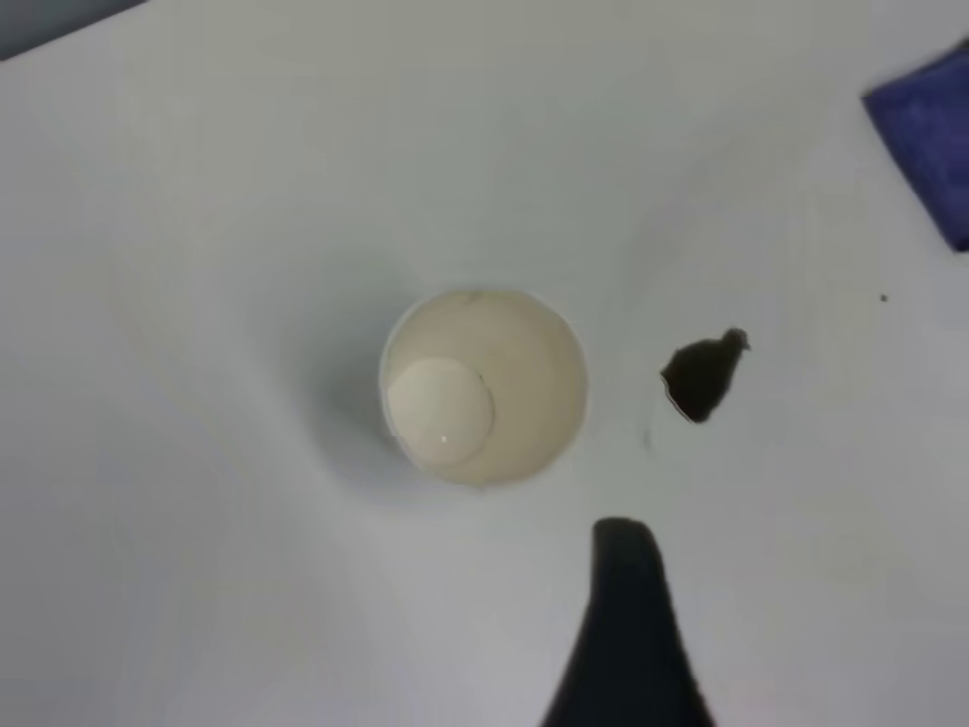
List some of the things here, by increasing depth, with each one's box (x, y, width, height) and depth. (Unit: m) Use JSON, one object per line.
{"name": "white cup", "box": [380, 291, 207, 194], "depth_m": 0.504}
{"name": "dark brown object", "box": [660, 329, 91, 94], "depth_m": 0.537}
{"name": "dark blue cloth", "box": [863, 44, 106, 207], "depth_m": 0.590}

